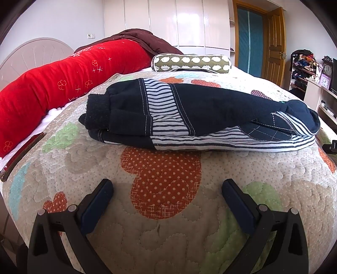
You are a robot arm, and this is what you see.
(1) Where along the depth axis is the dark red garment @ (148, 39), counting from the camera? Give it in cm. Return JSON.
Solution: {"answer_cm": 65.7}
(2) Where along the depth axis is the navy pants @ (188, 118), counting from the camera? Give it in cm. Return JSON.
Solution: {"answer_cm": 15.2}
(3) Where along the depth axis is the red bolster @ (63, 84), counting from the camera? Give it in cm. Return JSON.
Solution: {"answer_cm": 29.5}
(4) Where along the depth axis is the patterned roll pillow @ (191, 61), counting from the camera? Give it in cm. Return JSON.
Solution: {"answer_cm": 53.5}
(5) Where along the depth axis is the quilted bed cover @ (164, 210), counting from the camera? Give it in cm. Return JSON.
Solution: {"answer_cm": 8.5}
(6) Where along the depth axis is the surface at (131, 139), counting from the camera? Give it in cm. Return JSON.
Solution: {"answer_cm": 13.5}
